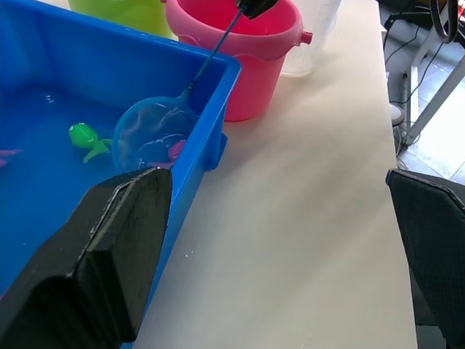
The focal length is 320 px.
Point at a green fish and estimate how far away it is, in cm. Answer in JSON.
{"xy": [83, 135], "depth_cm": 24.2}
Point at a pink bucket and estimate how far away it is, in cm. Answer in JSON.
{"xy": [261, 41], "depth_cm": 25.4}
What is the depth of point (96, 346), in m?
0.06
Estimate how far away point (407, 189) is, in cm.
8.9
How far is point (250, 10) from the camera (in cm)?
22.1
